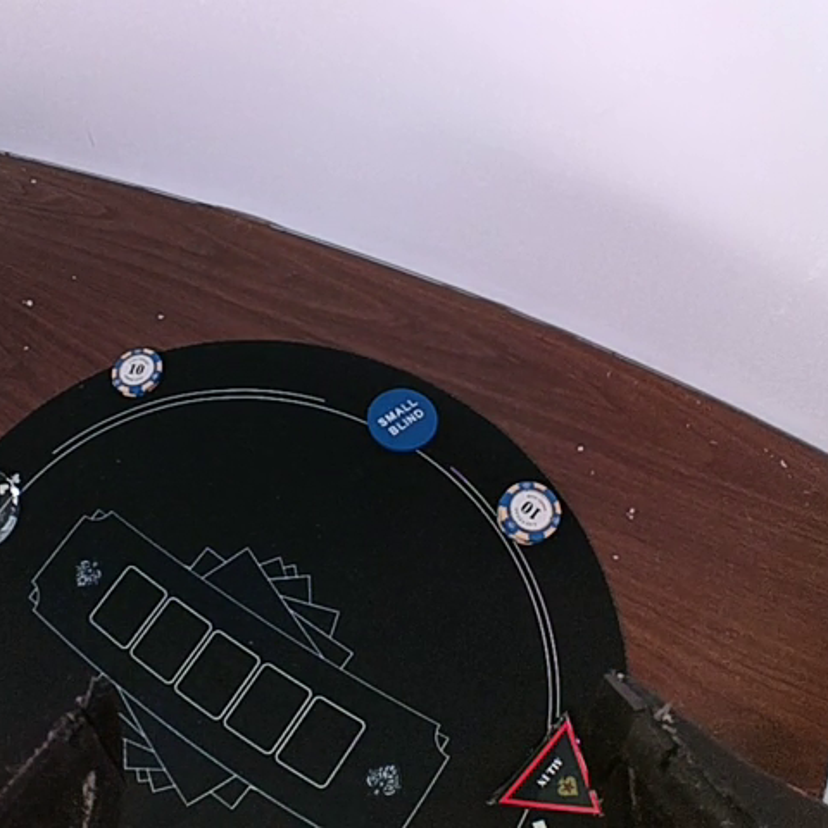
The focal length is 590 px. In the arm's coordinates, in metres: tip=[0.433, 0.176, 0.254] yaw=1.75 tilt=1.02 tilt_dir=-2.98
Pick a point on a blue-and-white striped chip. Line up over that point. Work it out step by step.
Blue-and-white striped chip: pixel (528, 509)
Where the gripper would land: (357, 752)
Offset right in the image ≈ 0.109 m
Offset up in the image ≈ 0.141 m
Image right, in the arm's axes = (cos(yaw), sin(yaw)) = (cos(1.75), sin(1.75)) = (-0.178, 0.984)
Image up, in the arm's axes = (-sin(yaw), cos(yaw)) = (-0.984, -0.178)
Move = offset right × image right + offset up × image up = 0.109 × (-0.178, 0.984) + 0.141 × (-0.984, -0.178) = (-0.158, 0.082) m
Goal = tip + move = (0.433, 0.176) + (-0.158, 0.082) = (0.275, 0.258) m
Length of the move = √((-0.158)² + 0.082²) = 0.178 m
Already lined up (within 0.02 m)? 0.178 ≥ 0.02, so no
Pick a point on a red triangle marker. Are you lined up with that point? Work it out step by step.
Red triangle marker: pixel (552, 784)
Where the gripper would land: (357, 752)
Offset right in the image ≈ 0.107 m
Offset up in the image ≈ -0.026 m
Image right, in the arm's axes = (cos(yaw), sin(yaw)) = (cos(1.75), sin(1.75)) = (-0.178, 0.984)
Image up, in the arm's axes = (-sin(yaw), cos(yaw)) = (-0.984, -0.178)
Move = offset right × image right + offset up × image up = 0.107 × (-0.178, 0.984) + (-0.026) × (-0.984, -0.178) = (0.007, 0.110) m
Goal = tip + move = (0.433, 0.176) + (0.007, 0.110) = (0.440, 0.286) m
Length of the move = √(0.007² + 0.110²) = 0.110 m
Lined up (within 0.02 m)? 0.110 ≥ 0.02, so no
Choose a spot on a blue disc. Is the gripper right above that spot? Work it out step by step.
Blue disc: pixel (402, 418)
Where the gripper would land: (357, 752)
Offset right in the image ≈ 0.034 m
Offset up in the image ≈ 0.216 m
Image right, in the arm's axes = (cos(yaw), sin(yaw)) = (cos(1.75), sin(1.75)) = (-0.178, 0.984)
Image up, in the arm's axes = (-sin(yaw), cos(yaw)) = (-0.984, -0.178)
Move = offset right × image right + offset up × image up = 0.034 × (-0.178, 0.984) + 0.216 × (-0.984, -0.178) = (-0.219, -0.005) m
Goal = tip + move = (0.433, 0.176) + (-0.219, -0.005) = (0.214, 0.171) m
Length of the move = √((-0.219)² + (-0.005)²) = 0.219 m
Lined up (within 0.02 m)? 0.219 ≥ 0.02, so no
